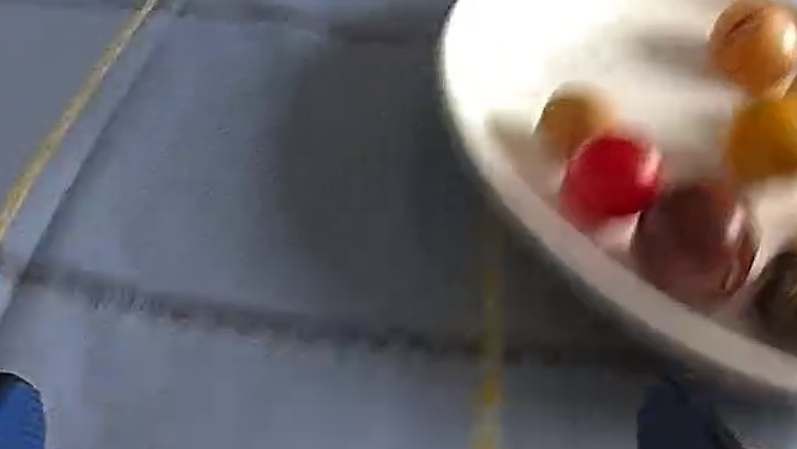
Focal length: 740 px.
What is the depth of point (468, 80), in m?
0.25
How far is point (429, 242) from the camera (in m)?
0.23
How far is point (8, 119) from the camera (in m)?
0.27
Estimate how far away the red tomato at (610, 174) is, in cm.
23.5
